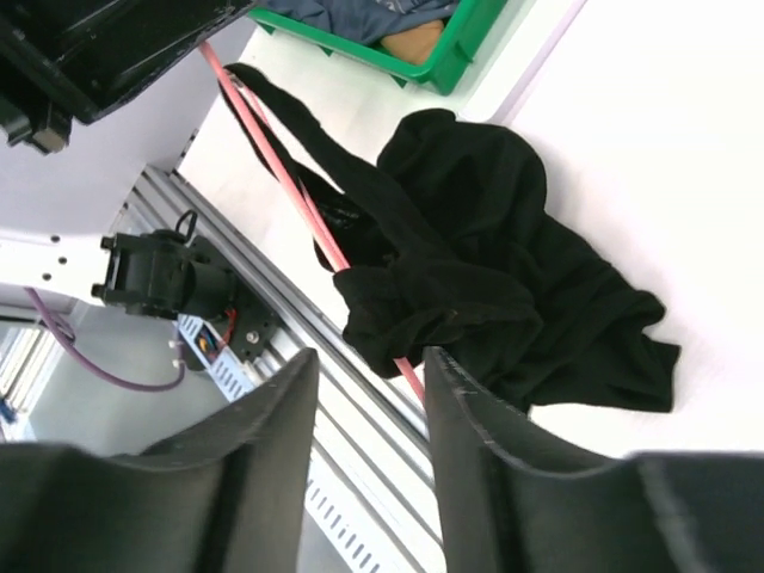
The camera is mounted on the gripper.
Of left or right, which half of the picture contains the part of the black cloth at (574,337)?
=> right
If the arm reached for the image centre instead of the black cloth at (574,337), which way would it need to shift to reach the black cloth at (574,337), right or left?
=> right
